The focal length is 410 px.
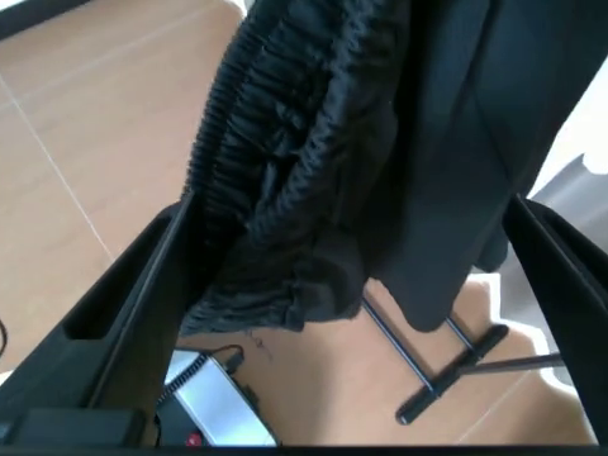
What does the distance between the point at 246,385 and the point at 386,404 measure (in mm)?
369

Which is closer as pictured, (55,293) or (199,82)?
(55,293)

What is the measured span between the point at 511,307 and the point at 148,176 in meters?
1.136

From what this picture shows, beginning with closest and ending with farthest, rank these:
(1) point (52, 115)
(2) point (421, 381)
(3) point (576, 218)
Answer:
(3) point (576, 218) → (2) point (421, 381) → (1) point (52, 115)

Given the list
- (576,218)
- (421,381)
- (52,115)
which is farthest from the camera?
(52,115)

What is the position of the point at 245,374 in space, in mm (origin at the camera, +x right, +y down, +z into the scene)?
(-151, 377, 1066)

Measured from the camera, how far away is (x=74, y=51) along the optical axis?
1459 mm

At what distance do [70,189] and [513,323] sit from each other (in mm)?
1361

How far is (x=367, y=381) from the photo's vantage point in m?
1.080

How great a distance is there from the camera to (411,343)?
1.118 metres

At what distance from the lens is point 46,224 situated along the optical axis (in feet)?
4.018

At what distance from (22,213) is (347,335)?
1.010 m

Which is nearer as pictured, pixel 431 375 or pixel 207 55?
pixel 431 375

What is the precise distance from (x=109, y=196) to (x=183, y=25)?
73.0cm

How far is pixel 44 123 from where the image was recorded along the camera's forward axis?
134.6cm

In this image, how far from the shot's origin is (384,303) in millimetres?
1157

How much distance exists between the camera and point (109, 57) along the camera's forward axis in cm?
146.5

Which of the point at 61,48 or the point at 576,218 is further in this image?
the point at 61,48

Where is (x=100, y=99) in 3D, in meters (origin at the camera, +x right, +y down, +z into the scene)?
(-0.678, -0.431, 1.397)

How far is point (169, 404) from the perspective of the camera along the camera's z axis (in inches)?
32.31

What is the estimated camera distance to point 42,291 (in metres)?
1.153

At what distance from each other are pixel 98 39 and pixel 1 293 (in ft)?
3.020

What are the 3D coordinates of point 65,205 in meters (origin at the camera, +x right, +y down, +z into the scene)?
(-0.709, -0.066, 1.249)
